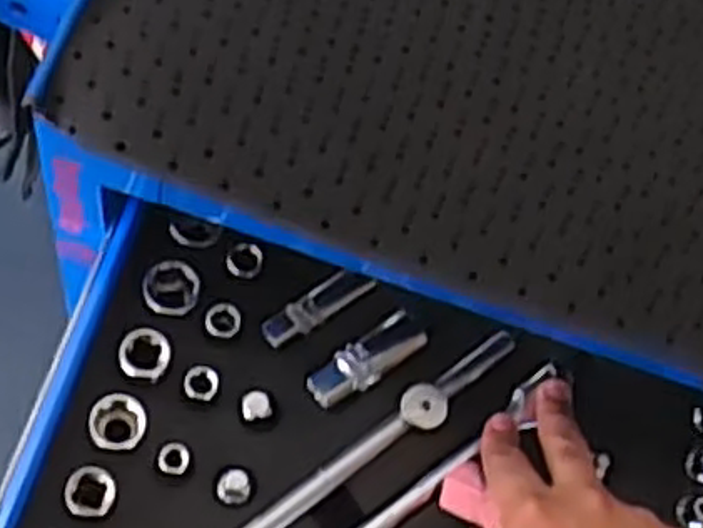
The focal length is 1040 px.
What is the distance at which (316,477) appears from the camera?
1.596ft

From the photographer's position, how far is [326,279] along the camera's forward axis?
20.95 inches

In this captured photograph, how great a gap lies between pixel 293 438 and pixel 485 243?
0.130 m

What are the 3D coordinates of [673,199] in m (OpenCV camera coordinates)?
(0.148, -0.029, 0.489)

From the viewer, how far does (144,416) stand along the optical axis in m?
0.471

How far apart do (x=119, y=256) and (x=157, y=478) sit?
0.111 m

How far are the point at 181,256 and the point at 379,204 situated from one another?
0.109m

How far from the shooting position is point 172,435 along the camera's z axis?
0.477 m

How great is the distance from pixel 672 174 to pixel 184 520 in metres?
0.277

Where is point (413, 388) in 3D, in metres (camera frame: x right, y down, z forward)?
(0.030, 0.061, 0.509)

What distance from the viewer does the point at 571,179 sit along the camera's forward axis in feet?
1.582

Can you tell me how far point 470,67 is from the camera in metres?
0.500

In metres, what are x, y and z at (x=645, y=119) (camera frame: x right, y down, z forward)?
(0.138, -0.067, 0.505)

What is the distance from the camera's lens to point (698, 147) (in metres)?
0.503

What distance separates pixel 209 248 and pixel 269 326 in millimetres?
49

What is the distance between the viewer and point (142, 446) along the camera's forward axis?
1.546 ft

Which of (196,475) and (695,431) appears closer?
(196,475)

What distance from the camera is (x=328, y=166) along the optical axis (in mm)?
459

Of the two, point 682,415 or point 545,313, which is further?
point 682,415

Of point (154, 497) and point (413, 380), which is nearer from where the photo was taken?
point (154, 497)
